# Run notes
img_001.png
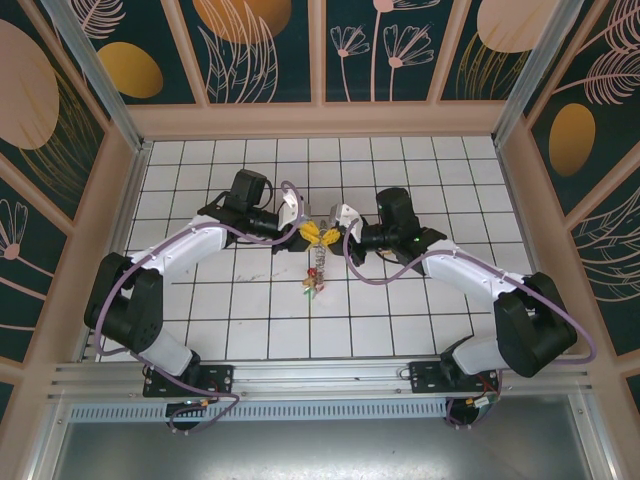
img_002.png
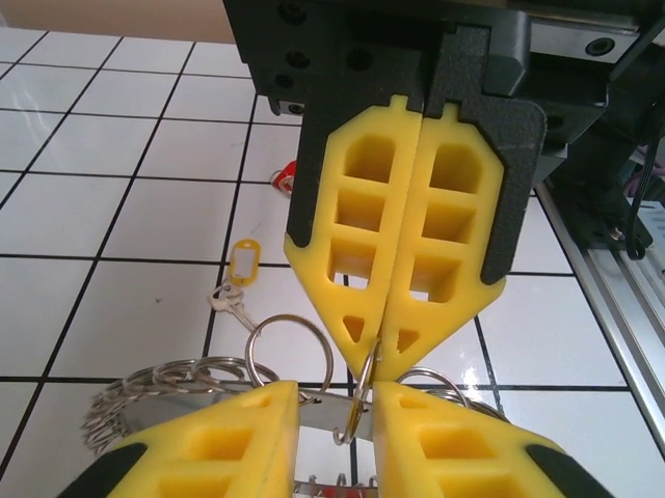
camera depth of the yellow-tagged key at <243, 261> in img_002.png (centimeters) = 33.6
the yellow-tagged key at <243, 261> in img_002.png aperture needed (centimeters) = 2.3
